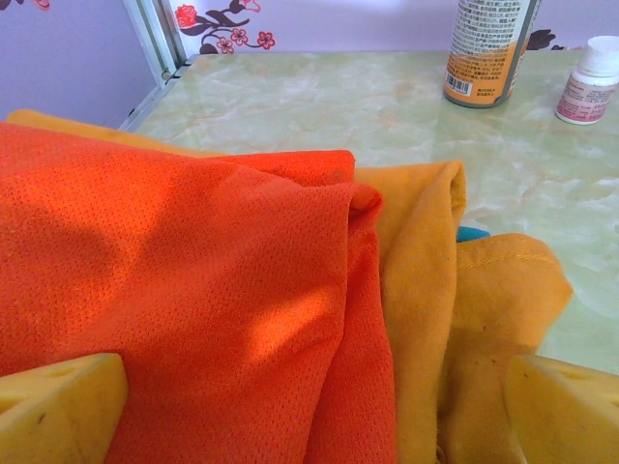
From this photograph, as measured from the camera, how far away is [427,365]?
0.10 meters

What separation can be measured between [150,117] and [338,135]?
0.17m

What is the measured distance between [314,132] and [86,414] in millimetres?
245

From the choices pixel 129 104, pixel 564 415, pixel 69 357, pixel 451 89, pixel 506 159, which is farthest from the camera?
pixel 129 104

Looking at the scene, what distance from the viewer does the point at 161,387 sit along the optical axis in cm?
9.5

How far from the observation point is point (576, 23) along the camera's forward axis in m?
0.36

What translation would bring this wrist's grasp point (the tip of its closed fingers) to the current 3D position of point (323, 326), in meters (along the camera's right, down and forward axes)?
(0.003, -0.004, 0.008)

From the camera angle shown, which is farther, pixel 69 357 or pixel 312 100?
pixel 312 100

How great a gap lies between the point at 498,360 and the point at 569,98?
24.2 centimetres

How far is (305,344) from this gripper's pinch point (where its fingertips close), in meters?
0.006

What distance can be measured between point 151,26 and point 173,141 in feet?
0.70

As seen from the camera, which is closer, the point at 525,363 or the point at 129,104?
the point at 525,363

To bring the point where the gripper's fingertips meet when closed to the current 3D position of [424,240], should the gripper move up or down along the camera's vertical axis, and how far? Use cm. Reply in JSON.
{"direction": "up", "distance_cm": 2.7}

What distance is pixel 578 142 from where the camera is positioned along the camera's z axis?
254 millimetres

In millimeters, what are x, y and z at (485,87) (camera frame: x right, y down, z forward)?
(129, -106, 277)

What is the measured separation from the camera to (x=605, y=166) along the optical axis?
236mm

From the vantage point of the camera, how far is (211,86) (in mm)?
358

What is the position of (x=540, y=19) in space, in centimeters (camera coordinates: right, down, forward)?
(22.2, -20.5, 36.3)

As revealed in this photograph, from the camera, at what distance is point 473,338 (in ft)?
0.36

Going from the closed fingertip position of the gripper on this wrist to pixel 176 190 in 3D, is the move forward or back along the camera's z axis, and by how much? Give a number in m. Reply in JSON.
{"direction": "forward", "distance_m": 0.027}

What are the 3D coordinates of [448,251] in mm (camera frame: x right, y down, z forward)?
(44, 6, 119)

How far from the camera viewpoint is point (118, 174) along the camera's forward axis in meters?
0.12

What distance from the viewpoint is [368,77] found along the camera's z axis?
0.34 metres

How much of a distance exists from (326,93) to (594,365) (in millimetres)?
268

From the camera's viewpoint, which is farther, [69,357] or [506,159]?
[506,159]

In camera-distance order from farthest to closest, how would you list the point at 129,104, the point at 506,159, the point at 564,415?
the point at 129,104 → the point at 506,159 → the point at 564,415

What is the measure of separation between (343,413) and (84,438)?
5.8 cm
